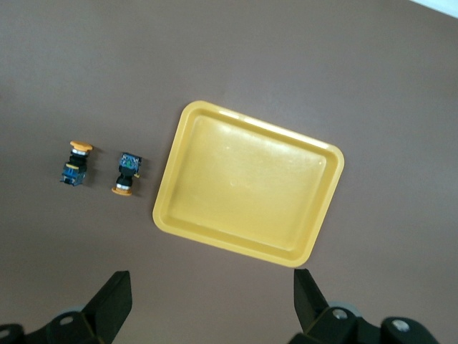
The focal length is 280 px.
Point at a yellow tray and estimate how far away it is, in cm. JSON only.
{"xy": [247, 182], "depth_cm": 57.0}
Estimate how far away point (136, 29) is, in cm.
51.7
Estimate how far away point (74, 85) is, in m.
0.53
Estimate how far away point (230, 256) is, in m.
0.59
